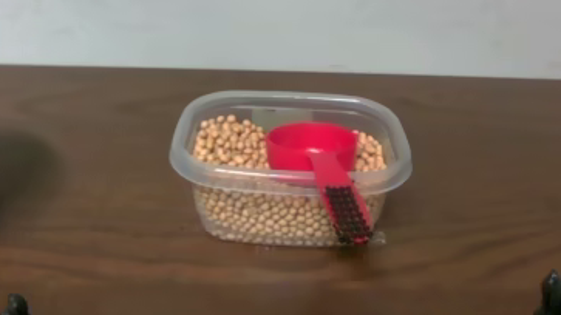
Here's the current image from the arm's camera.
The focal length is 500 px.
For this image, determine the depth of the surface at column 56, row 102.
Answer: The depth is 0.522 m.
Is it more than 0.8 m from the camera to the surface at column 271, row 237?
Answer: no
Estimate, in the real 3D scene, the distance from the surface at column 257, row 311 to the surface at column 56, row 102.
Answer: Straight line: 0.345 m.
